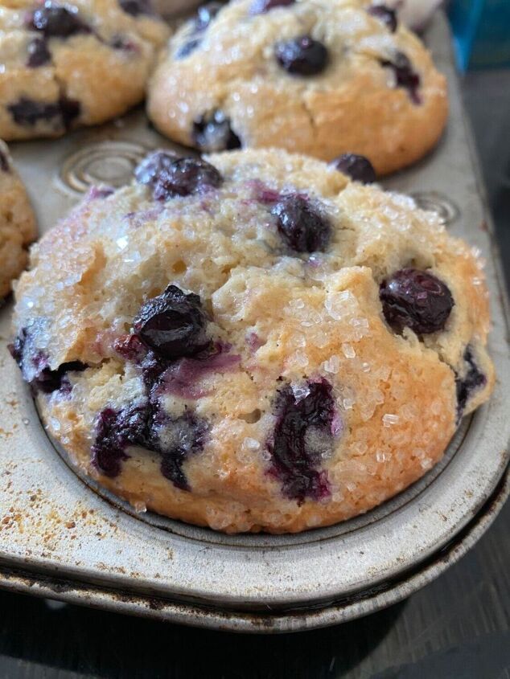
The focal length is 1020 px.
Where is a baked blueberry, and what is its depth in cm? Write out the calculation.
Location: (303, 440)
Edge pixels: (298, 503), (310, 382)
Size in the image = √((310 − 298)² + (503 − 382)²) = 122 px
Physical size ≈ 2.0 cm
Depth = focal length × physical size / size in the image = 1020 × 2.0 / 122 = 16.7 cm
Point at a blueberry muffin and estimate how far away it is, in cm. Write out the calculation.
Location: (252, 338)
Edge pixels: (14, 326), (485, 354)
Size in the image = √((485 − 14)² + (354 − 326)²) = 472 px
Physical size ≈ 8.3 cm
Depth = focal length × physical size / size in the image = 1020 × 8.3 / 472 = 17.9 cm
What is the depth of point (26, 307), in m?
0.19
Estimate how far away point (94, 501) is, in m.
0.18
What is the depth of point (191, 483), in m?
0.17
